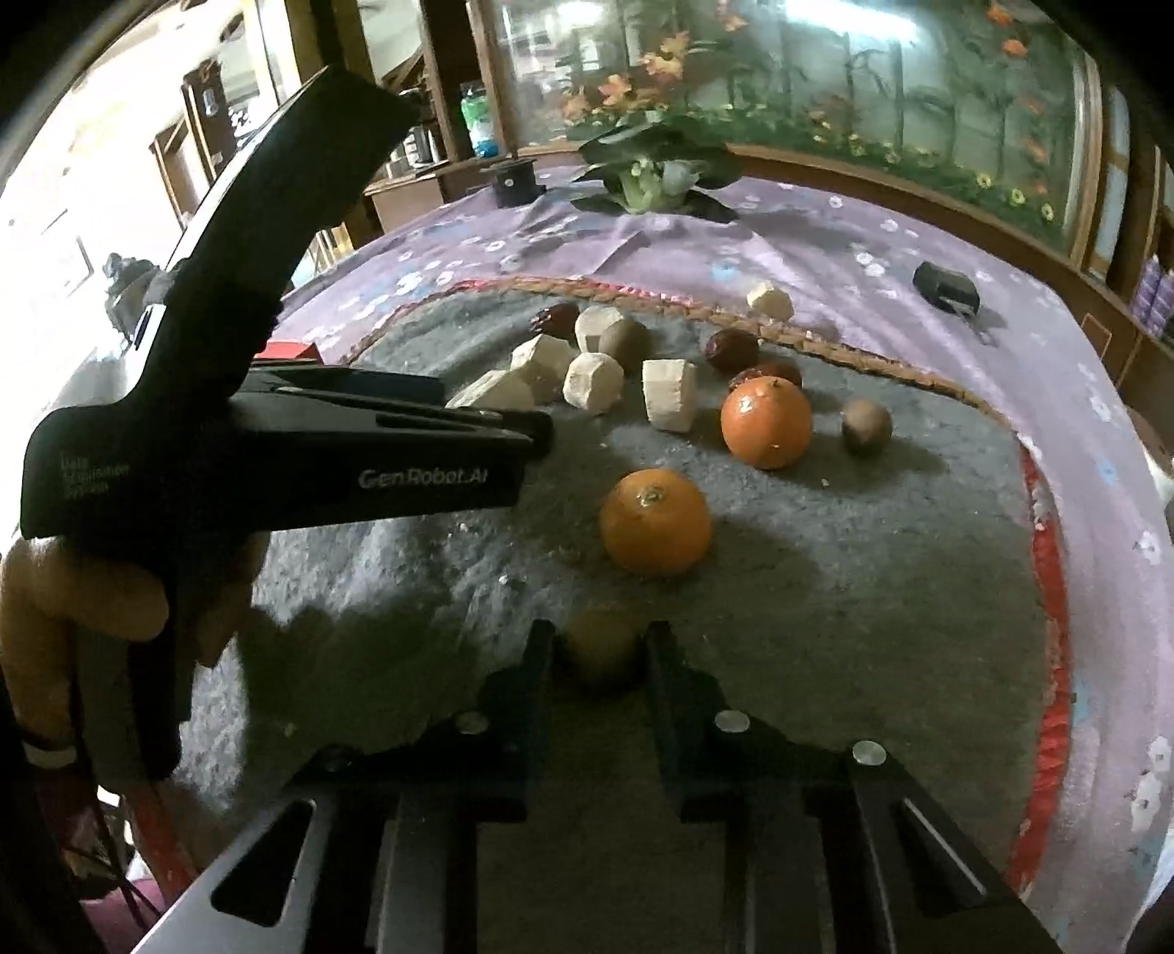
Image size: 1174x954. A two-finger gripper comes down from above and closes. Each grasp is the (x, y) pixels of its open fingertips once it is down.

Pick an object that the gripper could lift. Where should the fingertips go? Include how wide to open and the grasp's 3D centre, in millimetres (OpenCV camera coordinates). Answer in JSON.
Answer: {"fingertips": [[837, 404], [886, 483]], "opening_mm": 47, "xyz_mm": [110, -33, 160]}

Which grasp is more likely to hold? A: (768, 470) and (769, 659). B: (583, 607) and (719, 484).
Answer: B

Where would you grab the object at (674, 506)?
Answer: [[567, 538], [740, 541]]

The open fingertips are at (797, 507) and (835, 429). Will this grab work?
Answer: No

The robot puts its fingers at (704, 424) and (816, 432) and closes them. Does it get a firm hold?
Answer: Yes

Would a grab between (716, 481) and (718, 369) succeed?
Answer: No

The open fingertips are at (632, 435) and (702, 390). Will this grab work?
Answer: Yes

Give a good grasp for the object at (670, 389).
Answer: [[592, 439], [740, 391]]

